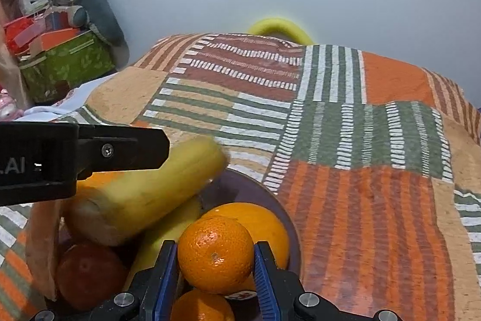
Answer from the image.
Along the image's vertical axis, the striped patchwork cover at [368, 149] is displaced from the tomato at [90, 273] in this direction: up.
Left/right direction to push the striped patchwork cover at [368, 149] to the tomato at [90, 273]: left.
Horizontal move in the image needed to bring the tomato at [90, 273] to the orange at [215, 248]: right.
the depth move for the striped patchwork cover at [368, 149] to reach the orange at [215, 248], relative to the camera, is closer
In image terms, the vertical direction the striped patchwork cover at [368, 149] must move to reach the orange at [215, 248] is down.
